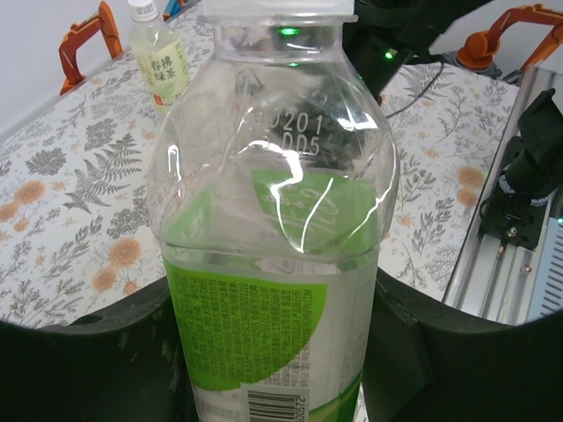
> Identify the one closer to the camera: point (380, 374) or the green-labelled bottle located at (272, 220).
The green-labelled bottle located at (272, 220).
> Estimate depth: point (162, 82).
Approximately 17.5 in.
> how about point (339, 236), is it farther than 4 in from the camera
No.
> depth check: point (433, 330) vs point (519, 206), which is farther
Point (519, 206).
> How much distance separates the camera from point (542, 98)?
Approximately 15.8 in.
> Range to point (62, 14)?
Approximately 23.7 in.
